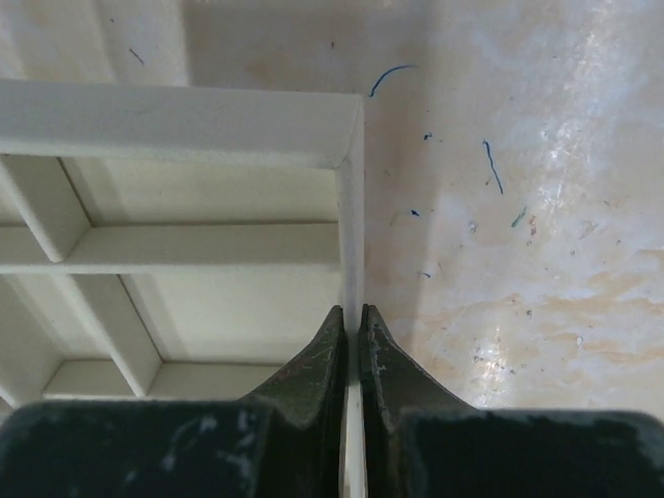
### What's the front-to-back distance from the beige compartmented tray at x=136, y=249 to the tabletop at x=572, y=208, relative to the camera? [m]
0.042m

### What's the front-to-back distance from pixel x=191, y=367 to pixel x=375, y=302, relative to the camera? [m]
0.048m

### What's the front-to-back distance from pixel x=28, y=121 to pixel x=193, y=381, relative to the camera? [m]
0.078m

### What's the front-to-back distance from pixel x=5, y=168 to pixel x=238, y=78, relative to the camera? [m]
0.069m

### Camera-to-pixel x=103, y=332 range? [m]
0.159m

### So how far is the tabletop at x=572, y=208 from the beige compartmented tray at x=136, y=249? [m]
0.161m

